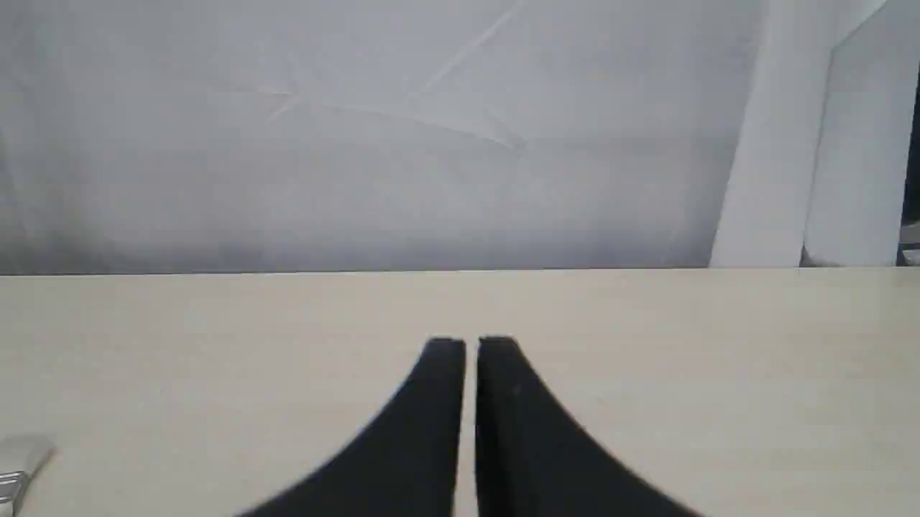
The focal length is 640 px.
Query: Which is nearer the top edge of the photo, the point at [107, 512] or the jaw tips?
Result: the jaw tips
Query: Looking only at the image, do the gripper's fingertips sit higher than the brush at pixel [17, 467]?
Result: yes
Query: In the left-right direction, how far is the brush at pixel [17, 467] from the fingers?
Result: 28.7 cm left
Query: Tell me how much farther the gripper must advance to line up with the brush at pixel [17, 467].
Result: 22.4 cm
